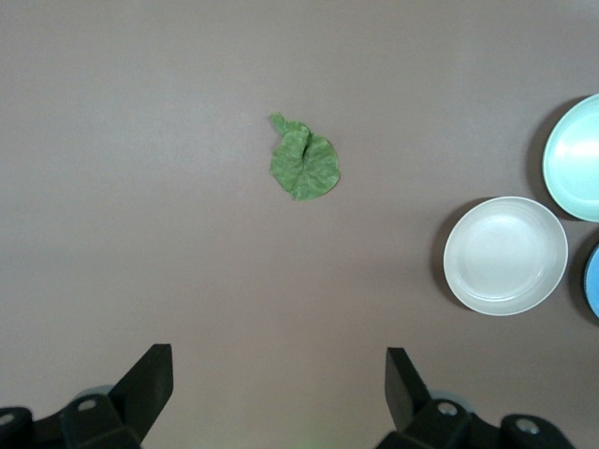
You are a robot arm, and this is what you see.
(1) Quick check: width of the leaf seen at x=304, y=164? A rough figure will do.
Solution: ~10 centimetres
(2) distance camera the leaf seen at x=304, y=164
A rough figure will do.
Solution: ~59 centimetres
